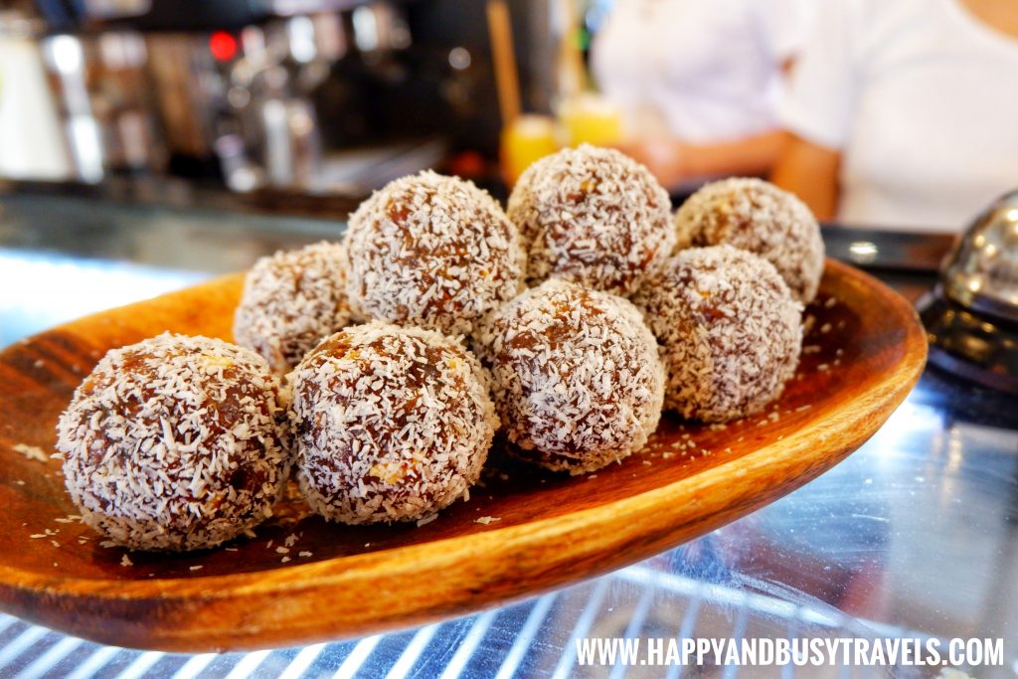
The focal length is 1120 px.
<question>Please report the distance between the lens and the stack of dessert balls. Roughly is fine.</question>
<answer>9 inches</answer>
